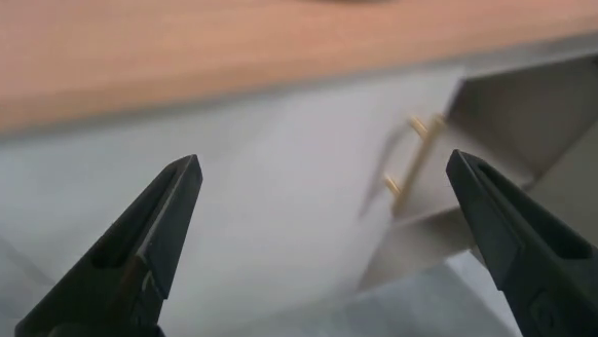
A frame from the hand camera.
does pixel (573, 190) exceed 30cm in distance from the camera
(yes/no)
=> yes
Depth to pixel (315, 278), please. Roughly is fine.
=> I'd estimate 54cm.
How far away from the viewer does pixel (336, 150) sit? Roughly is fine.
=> Estimated at 30cm.
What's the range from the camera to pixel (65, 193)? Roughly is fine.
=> The depth is 22cm.
